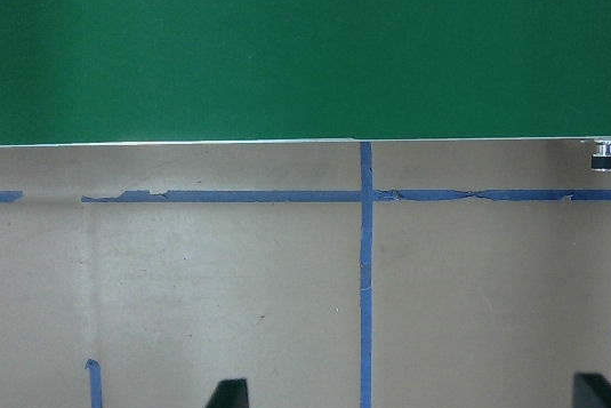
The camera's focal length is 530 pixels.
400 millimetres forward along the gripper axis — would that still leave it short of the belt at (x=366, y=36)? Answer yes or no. no
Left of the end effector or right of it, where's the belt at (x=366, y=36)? left
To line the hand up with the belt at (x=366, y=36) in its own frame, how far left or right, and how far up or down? left: 14 millimetres / up: 147 millimetres
